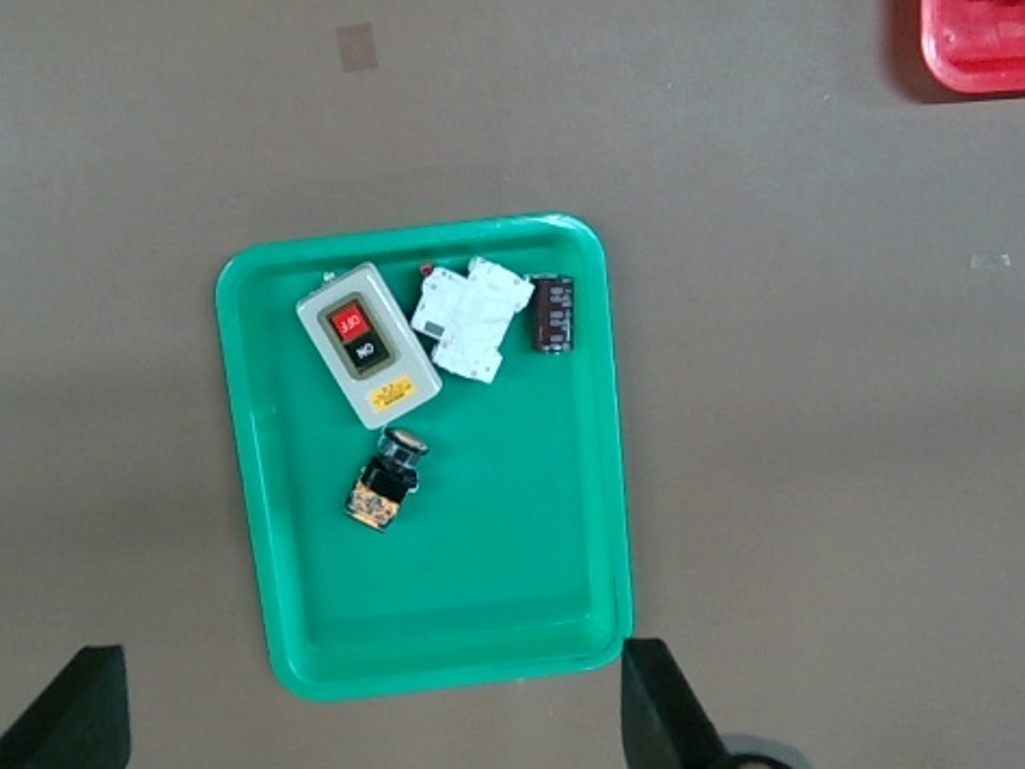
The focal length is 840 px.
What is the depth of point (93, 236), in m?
0.578
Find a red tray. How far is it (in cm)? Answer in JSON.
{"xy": [989, 42], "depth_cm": 57.6}
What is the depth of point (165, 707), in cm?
63.4
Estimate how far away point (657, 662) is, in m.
0.137
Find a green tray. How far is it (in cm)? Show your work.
Location: (499, 575)
Edges: (404, 230), (455, 683)
Size in the image = sqrt((455 - 404)^2 + (683 - 230)^2) = 456 px
Physical size: about 32.7 cm
Depth = focal length * physical size / size in the image = 840 * 32.7 / 456 = 60.2 cm
